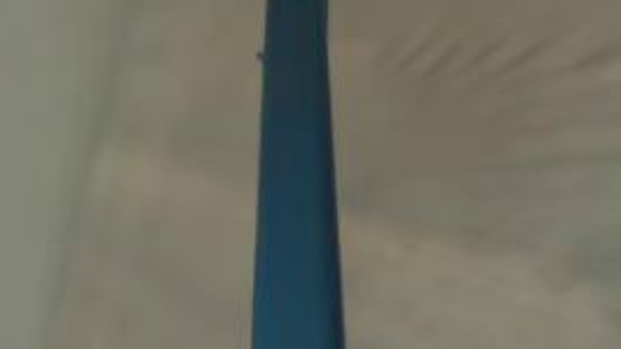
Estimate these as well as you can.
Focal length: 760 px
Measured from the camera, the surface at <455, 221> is 437 mm away.
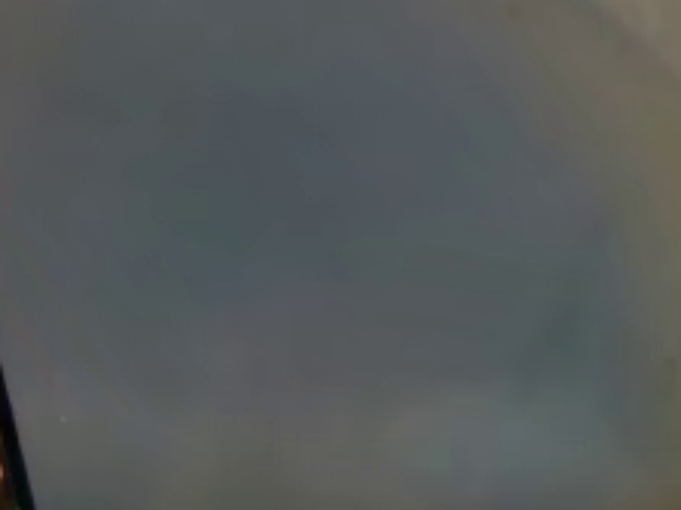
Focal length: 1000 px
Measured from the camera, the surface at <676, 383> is 81 mm away.
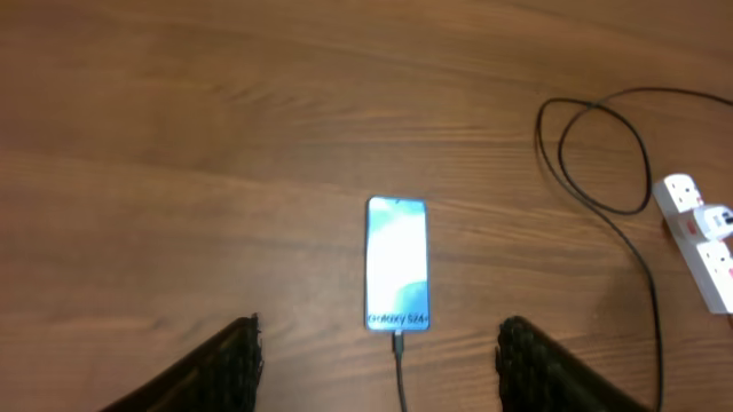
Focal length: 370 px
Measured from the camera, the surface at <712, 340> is 520 mm away.
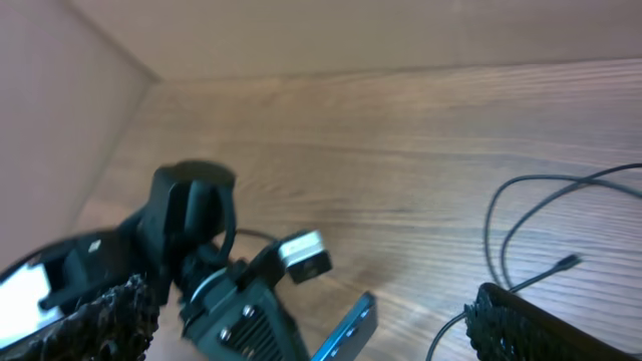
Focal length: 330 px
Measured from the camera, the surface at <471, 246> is 415 mm away.
